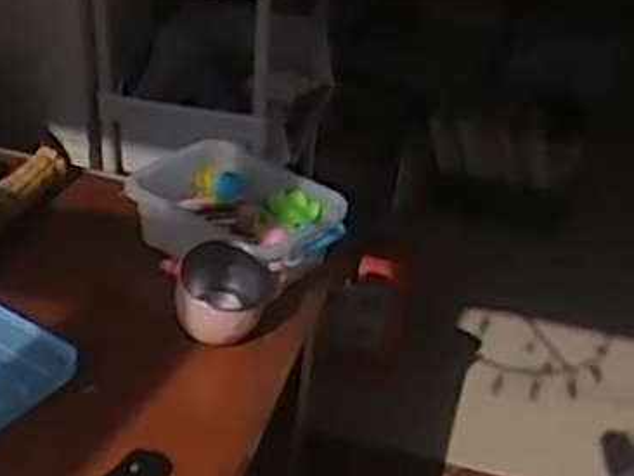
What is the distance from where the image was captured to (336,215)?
104.2 centimetres

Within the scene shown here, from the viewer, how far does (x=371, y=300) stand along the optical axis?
6.300ft

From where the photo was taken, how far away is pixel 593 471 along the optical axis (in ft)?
6.147

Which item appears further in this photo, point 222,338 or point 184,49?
point 184,49

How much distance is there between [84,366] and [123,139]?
56.2 cm

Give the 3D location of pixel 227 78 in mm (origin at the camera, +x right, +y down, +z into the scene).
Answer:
(-137, -243, 1632)

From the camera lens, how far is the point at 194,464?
0.845 m

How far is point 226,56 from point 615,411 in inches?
38.19

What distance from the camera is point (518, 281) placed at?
229.5 cm

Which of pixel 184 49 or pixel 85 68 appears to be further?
pixel 184 49

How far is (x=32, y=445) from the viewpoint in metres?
0.832

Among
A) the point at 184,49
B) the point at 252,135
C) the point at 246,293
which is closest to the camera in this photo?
the point at 246,293

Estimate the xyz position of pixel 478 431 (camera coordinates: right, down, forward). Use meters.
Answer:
(0.291, 0.351, 1.935)

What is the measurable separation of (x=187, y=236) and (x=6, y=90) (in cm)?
46.7

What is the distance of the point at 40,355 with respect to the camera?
92.6 cm

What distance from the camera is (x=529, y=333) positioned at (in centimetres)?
219.0

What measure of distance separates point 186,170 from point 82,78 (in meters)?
0.318

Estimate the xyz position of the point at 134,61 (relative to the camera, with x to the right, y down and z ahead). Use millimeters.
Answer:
(-271, -262, 1570)

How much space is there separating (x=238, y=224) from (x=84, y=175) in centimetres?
19.9

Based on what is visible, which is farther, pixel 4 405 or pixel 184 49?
pixel 184 49

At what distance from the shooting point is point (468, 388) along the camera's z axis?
79.65 inches

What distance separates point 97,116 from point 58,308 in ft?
1.567

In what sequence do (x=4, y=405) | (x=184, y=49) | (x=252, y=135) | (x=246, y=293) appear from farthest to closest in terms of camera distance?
1. (x=184, y=49)
2. (x=252, y=135)
3. (x=246, y=293)
4. (x=4, y=405)
